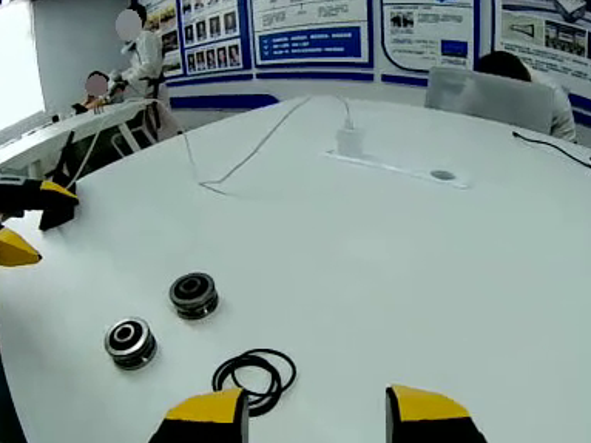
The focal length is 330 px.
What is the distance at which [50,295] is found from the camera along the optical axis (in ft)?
0.960

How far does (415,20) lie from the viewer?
1.751 metres

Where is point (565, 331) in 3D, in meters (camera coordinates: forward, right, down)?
(0.194, 0.228, 0.091)

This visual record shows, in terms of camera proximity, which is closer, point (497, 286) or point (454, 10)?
point (497, 286)

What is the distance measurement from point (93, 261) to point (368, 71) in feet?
7.462

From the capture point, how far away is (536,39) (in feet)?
4.321

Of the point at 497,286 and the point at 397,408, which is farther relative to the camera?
the point at 497,286

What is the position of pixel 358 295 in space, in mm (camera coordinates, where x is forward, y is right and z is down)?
(270, 54, 63)

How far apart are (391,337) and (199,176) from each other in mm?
436

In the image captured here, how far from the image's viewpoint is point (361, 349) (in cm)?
22.0

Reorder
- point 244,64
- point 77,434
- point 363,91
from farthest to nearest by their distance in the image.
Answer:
point 244,64
point 363,91
point 77,434

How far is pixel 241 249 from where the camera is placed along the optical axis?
0.347 metres

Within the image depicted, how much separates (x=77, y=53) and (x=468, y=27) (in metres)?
4.207

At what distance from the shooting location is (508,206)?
385 millimetres

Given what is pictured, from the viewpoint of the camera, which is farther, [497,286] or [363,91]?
[363,91]

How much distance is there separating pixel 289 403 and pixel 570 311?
10.19 inches

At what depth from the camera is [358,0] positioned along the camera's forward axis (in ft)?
6.246

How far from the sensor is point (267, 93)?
2.820m

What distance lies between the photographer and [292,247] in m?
0.341

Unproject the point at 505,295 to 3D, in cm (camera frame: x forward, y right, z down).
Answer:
(24.5, 18.9, 6.6)

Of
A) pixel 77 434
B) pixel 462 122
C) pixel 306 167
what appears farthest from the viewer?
pixel 462 122

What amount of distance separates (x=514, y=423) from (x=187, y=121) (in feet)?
13.522

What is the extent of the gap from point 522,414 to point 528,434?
0.64 inches
